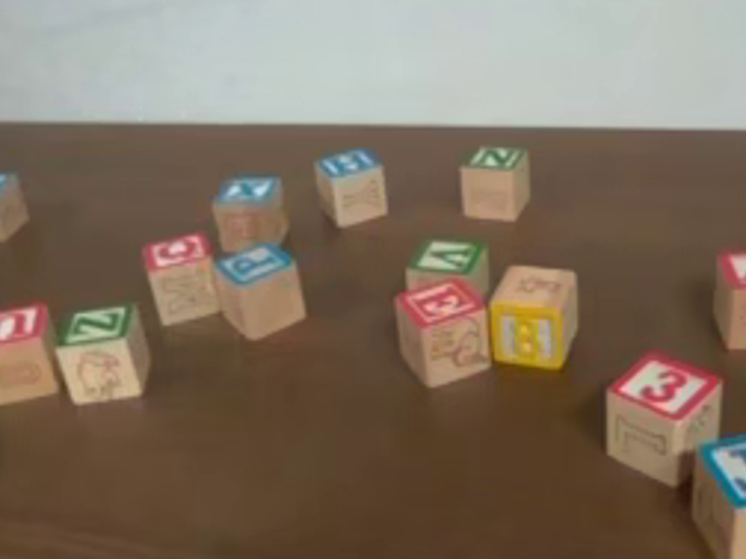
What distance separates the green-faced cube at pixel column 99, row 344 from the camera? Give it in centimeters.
40.5

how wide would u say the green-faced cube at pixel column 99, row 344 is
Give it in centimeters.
3.7

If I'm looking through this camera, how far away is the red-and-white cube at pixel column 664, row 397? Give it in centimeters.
33.6

